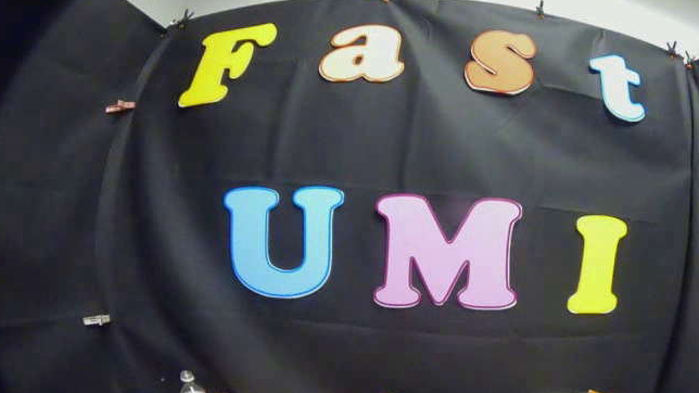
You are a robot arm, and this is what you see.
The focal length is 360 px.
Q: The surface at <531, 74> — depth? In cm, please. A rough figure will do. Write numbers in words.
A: eighty-six centimetres
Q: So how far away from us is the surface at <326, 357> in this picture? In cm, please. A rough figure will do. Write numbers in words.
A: seventy-nine centimetres
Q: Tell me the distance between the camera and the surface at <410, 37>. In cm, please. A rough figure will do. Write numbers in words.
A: ninety-three centimetres
